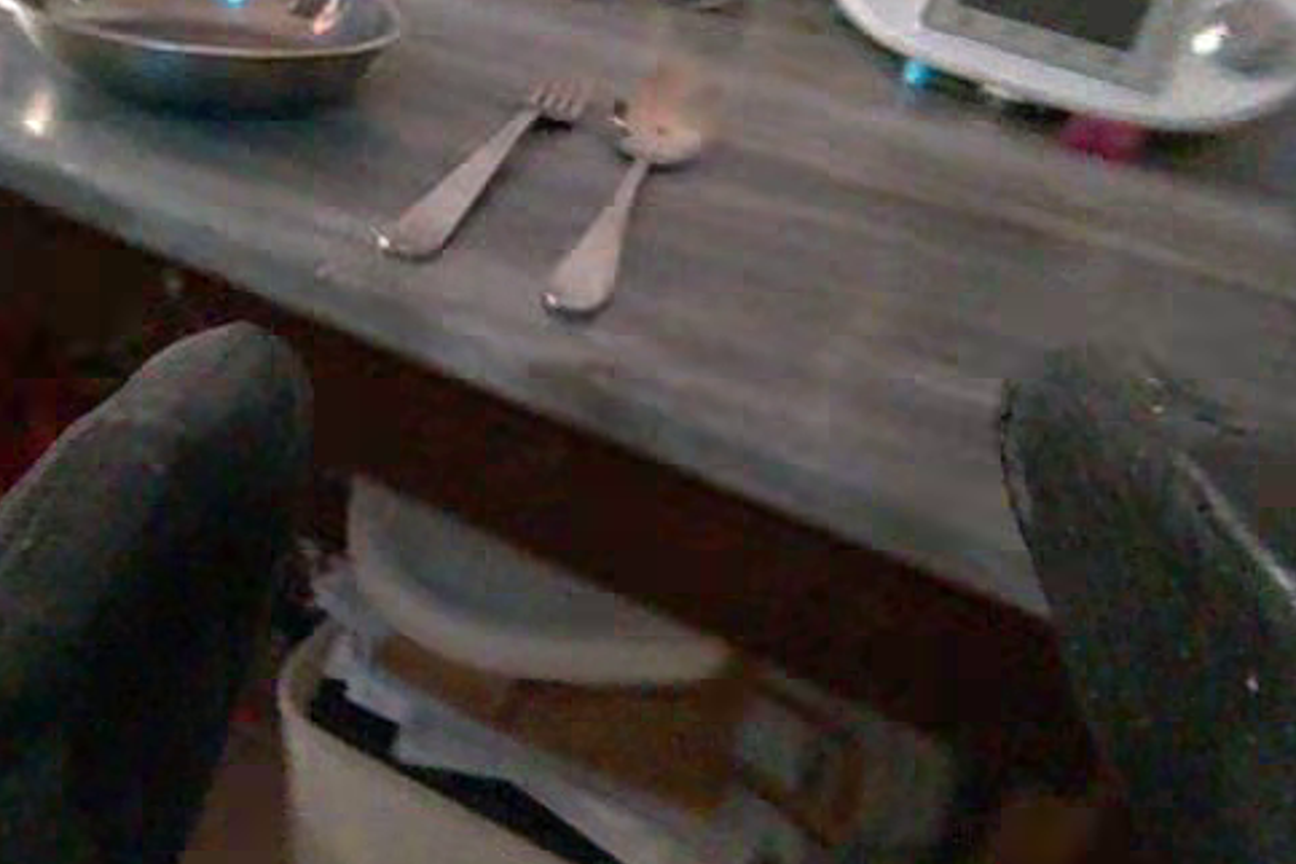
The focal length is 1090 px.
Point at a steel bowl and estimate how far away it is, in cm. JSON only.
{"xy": [138, 12], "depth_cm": 41.3}
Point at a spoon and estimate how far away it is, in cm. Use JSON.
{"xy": [658, 146], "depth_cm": 40.6}
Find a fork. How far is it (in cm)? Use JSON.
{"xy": [419, 234], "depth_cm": 31.0}
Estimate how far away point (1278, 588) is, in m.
0.063
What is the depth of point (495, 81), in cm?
44.3
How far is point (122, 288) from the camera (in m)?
0.343
